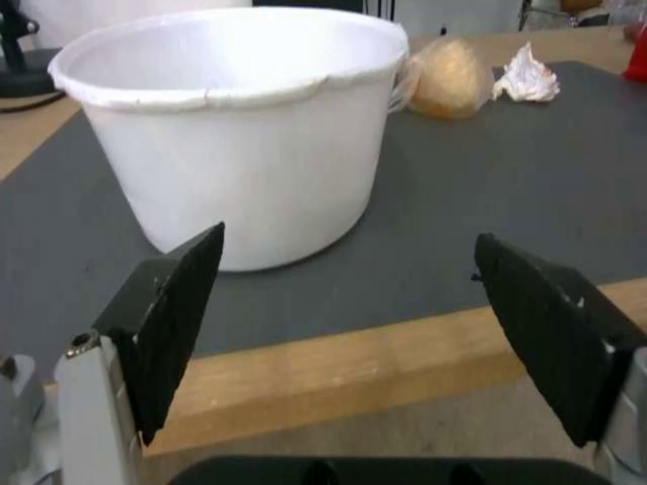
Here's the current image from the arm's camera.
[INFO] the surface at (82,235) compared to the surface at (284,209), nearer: the surface at (284,209)
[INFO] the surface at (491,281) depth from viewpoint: 4.5 in
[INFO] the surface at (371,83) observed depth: 6.8 in
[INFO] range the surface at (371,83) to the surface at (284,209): 2.7 in
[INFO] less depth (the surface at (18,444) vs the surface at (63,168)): the surface at (18,444)
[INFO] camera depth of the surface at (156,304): 3.3 in
